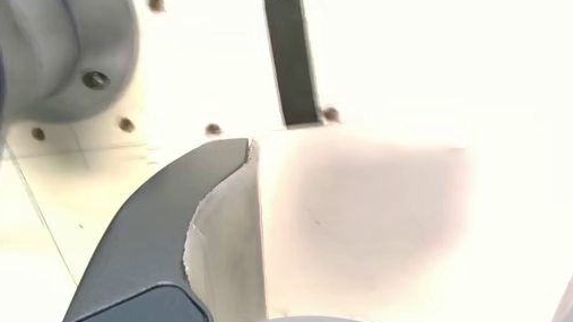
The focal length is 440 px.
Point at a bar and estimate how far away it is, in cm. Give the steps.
Location: (287, 20)
Endpoints: (267, 21), (304, 15)
Size in the image = √((304 − 267)² + (21 − 15)²) = 37 px
True size ≈ 1.8 cm
Distance = focal length × true size ÷ size in the image = 440 × 1.8 ÷ 37 = 21.4 cm
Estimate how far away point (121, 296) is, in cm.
7.3
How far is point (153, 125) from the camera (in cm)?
25.3
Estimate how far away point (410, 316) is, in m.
0.293
